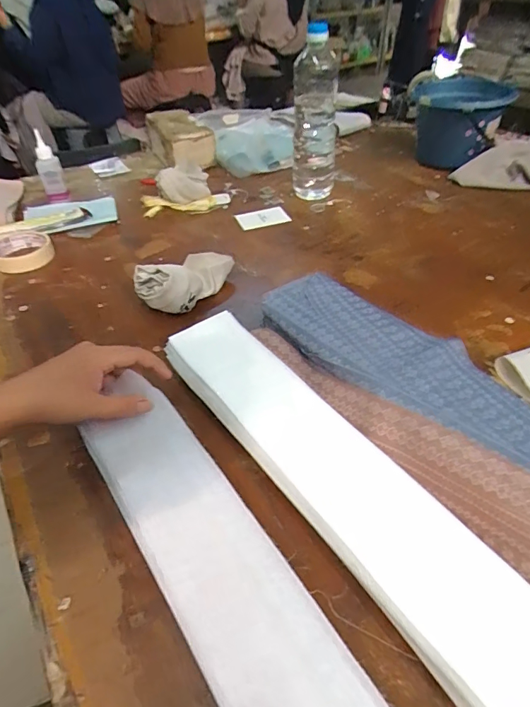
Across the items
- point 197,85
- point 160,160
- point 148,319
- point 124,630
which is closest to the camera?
point 124,630

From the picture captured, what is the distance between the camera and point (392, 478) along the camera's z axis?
1.111 feet

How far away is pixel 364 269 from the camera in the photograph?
0.645 metres

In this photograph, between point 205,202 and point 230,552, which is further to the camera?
point 205,202

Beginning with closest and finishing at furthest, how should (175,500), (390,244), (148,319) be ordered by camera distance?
(175,500) → (148,319) → (390,244)

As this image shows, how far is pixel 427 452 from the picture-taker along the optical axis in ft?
1.140

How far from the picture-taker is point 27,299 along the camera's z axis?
0.626 metres

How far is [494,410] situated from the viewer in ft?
1.185

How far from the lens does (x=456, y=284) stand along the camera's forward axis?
1.974 ft

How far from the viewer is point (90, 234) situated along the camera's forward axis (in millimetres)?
757

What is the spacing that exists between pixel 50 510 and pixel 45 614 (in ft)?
0.280

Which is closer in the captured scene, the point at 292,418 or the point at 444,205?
the point at 292,418

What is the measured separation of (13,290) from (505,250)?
743mm

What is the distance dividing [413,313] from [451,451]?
10.84 inches

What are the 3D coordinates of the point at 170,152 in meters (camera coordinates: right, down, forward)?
(-0.196, -0.417, 0.897)

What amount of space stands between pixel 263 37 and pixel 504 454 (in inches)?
97.84

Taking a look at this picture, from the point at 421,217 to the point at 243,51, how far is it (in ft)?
6.993

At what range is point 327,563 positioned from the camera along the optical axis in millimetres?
341

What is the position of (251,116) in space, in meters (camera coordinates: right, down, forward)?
(-0.036, -0.625, 1.140)

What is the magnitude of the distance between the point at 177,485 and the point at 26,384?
154 millimetres

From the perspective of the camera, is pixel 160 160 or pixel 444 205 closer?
pixel 444 205

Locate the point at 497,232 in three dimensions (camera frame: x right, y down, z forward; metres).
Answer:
(0.371, -0.193, 0.692)

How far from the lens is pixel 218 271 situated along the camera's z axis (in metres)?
0.608
